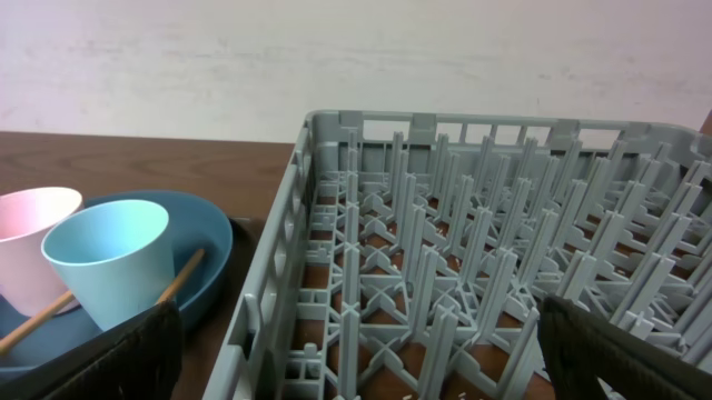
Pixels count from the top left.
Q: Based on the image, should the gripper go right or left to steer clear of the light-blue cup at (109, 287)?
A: right
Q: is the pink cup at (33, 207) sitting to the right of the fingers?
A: nope
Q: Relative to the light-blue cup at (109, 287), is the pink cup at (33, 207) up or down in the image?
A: up
